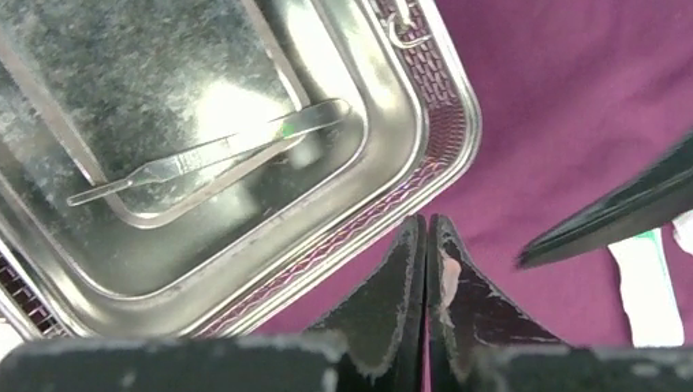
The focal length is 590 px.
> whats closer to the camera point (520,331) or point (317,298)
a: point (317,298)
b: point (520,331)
b: point (520,331)
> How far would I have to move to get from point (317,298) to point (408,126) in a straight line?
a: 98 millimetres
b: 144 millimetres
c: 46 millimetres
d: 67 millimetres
a: 98 millimetres
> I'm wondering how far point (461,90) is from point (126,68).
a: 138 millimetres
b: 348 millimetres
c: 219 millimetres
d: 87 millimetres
a: 138 millimetres
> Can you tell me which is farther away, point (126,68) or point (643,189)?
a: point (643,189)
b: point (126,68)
b: point (126,68)
